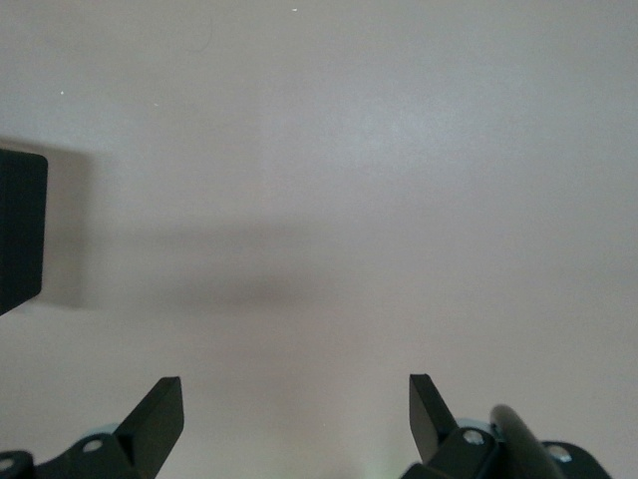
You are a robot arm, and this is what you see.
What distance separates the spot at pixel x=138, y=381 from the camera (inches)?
~25.2in.
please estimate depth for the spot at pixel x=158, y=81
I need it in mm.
~559mm.
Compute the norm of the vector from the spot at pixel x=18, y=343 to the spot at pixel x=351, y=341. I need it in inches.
~21.7in.
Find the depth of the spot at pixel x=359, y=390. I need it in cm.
~63.6cm.
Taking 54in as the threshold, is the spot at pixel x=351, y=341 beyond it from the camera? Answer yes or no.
No.
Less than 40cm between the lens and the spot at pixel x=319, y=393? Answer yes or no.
No.
